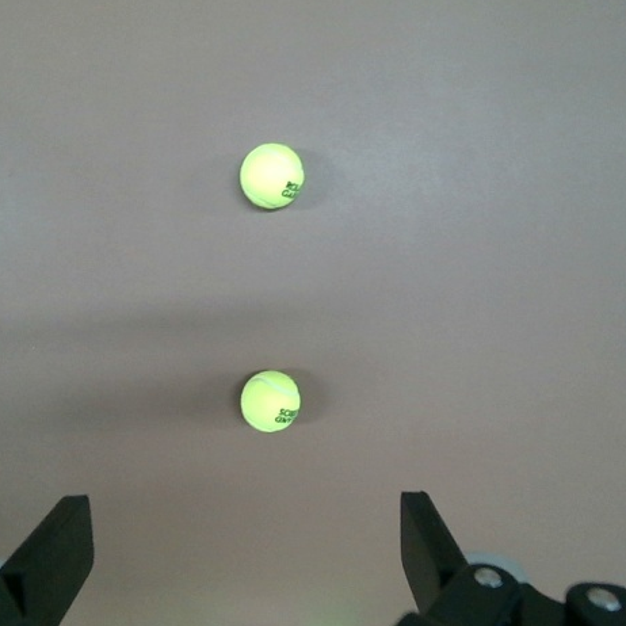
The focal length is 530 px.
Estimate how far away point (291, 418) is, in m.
0.58
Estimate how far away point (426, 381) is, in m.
0.63
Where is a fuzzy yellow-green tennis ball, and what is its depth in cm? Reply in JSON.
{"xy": [270, 176], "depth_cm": 54.3}
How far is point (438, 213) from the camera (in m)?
0.60
